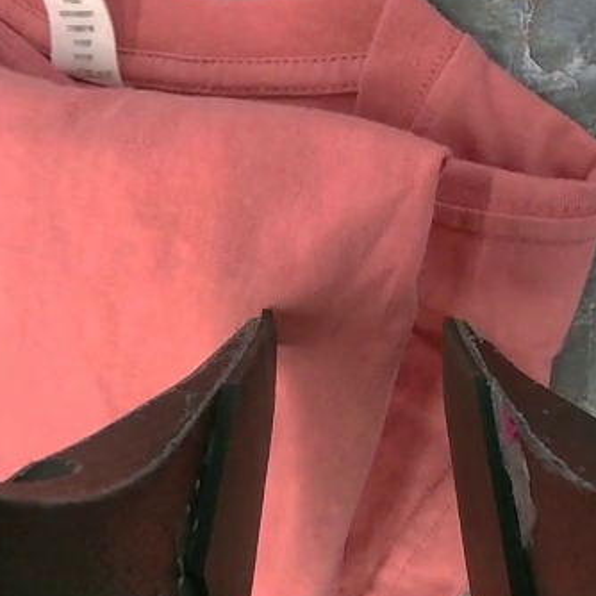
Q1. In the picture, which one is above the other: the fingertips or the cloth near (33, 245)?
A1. In the picture, the cloth near (33, 245) is above the fingertips.

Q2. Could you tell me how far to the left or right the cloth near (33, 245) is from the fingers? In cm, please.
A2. Probably 7.6 cm left.

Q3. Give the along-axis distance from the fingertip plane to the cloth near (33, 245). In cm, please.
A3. I'd say 2.3 cm.

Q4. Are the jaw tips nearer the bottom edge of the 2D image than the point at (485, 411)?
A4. No.

